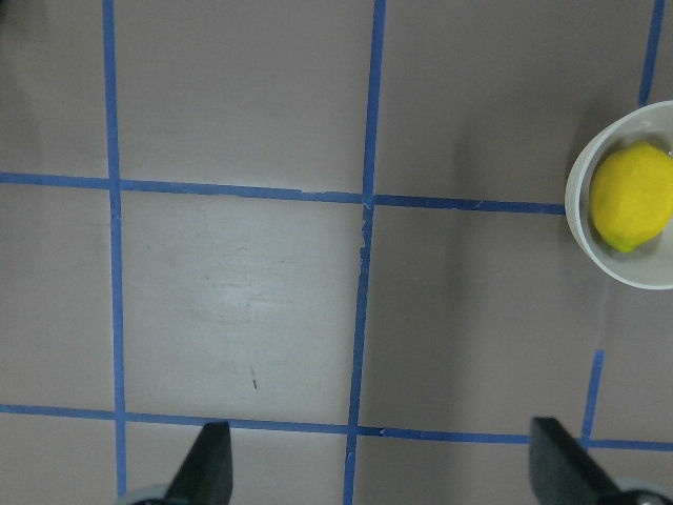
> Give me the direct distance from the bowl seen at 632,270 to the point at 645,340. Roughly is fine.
It comes to 10 centimeters.
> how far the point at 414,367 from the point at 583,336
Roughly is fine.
Around 17 centimeters.
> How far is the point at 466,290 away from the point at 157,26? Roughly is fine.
37 centimeters
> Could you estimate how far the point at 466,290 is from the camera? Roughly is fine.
Close to 47 centimeters.
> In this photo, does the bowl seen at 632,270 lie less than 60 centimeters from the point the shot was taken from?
Yes.
